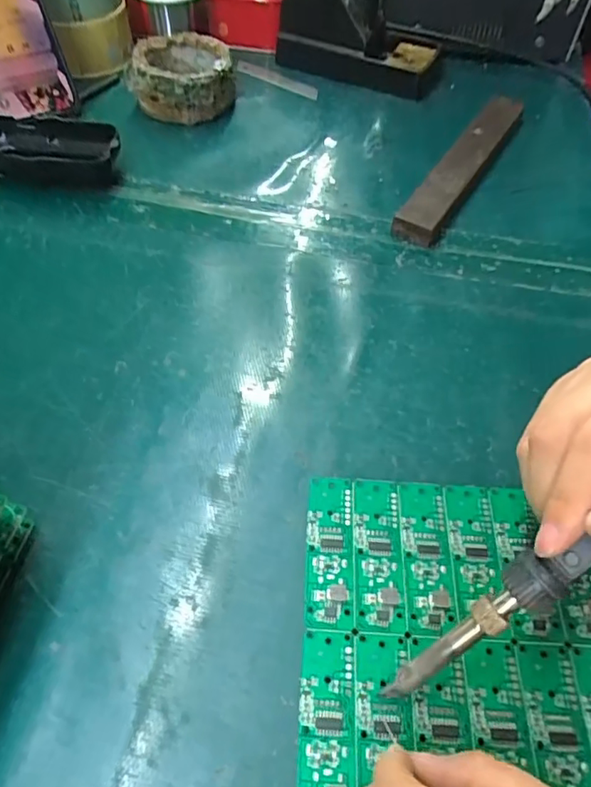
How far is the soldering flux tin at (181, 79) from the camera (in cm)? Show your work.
Edge pixels: (126, 79), (235, 79)
Actual span ~ 9.6 cm
Span in the image = 235 - 126 = 109 px
Focal length ~ 540 px
Distance from the camera = focal length * actual span / span in the image = 540 * 9.6 / 109 = 47.6 cm
